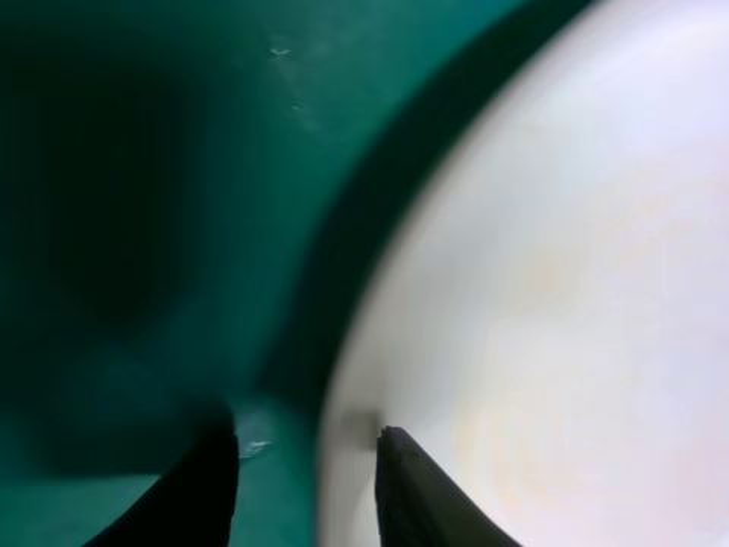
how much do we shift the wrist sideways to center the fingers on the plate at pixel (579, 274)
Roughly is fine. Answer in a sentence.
That's 59 millimeters to the right.
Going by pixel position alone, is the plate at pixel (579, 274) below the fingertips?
No.
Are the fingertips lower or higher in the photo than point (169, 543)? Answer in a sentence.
The fingertips are higher in the photo.
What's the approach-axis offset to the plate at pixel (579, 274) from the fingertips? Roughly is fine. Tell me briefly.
About 23 millimeters, forward only.
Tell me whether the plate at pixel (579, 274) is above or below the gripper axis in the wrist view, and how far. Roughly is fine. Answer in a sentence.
That's 27 millimeters up, gripper frame.
